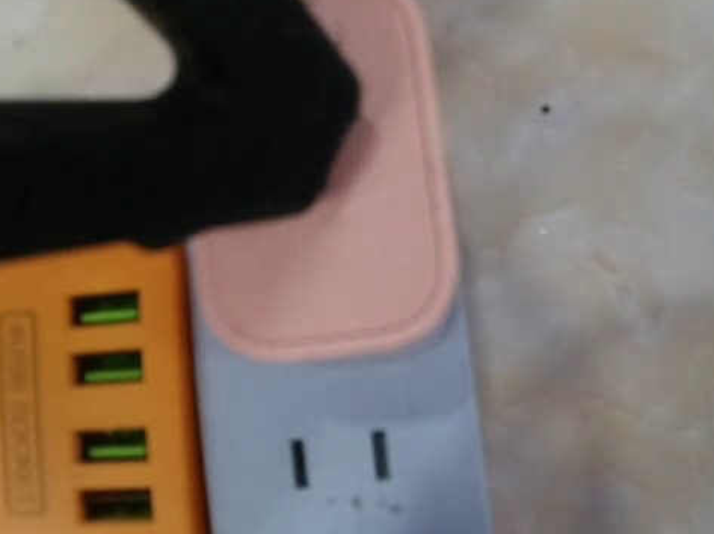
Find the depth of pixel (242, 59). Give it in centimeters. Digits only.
6.1
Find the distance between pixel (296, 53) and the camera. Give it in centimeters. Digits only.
6.5
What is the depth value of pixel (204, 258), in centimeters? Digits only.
8.4
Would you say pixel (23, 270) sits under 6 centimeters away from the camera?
No.
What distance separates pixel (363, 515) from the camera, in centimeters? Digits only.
11.4
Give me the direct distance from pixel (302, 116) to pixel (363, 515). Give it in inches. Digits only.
2.7
